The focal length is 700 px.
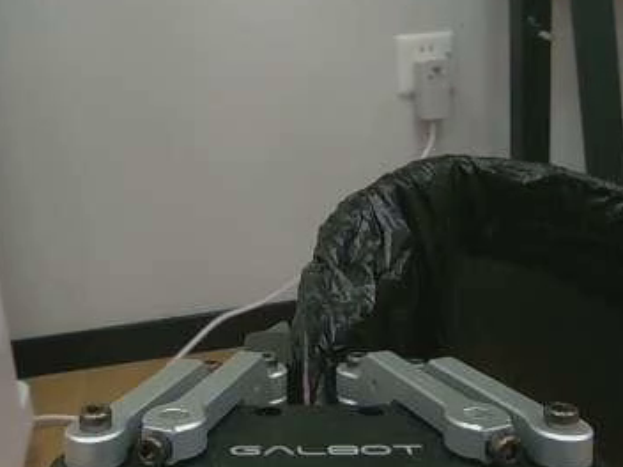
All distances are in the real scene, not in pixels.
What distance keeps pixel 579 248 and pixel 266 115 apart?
737 millimetres

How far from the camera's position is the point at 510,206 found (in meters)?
0.268

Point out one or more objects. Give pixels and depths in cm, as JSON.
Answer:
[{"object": "bin", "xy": [549, 264], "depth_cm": 27.8}]

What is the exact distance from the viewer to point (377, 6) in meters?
0.958

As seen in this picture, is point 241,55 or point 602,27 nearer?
point 602,27

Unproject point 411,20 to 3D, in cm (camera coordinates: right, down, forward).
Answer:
(14.1, -30.1, 97.4)

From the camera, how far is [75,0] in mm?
870

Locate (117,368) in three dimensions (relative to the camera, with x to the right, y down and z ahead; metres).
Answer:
(-0.279, 0.195, 1.002)

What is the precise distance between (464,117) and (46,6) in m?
0.606

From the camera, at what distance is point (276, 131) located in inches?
38.58

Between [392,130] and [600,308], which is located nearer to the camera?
[600,308]

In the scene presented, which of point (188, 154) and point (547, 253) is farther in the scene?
point (188, 154)

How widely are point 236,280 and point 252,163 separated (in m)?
0.177

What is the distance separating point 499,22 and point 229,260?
20.62 inches

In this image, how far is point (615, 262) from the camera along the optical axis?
0.888ft

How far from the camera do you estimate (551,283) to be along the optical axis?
28.1 centimetres

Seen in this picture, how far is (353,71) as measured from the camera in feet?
3.208

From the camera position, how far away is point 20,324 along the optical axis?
0.983 meters
